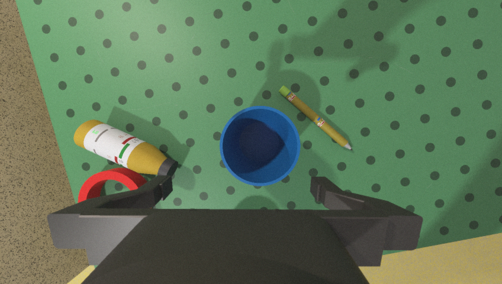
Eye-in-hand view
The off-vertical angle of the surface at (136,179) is 1 degree.
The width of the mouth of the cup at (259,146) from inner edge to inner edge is 0.083 m.
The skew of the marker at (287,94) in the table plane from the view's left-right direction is 41 degrees.
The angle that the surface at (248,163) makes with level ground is 72 degrees.
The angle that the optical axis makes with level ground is 86 degrees.
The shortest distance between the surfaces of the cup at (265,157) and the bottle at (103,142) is 0.084 m.
